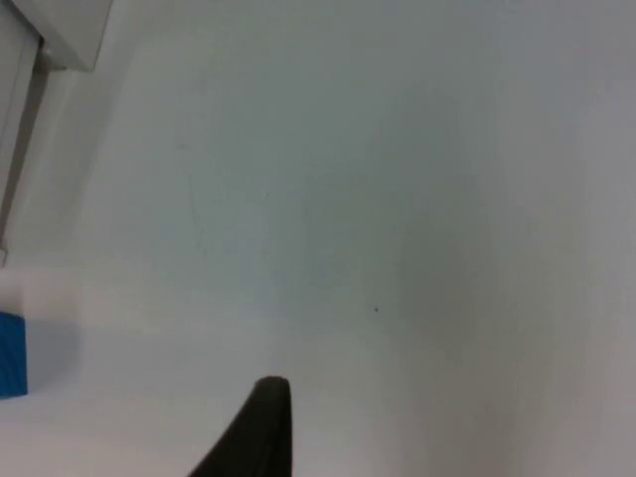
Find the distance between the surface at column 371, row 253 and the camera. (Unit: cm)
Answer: 37.5cm
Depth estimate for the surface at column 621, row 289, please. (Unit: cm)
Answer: 35.7cm
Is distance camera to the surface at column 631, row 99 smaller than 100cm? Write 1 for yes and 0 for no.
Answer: 1
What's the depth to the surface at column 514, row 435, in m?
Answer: 0.340m
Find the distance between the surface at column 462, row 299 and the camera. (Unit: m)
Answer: 0.363m
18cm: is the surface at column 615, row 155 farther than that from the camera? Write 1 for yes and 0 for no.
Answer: 1
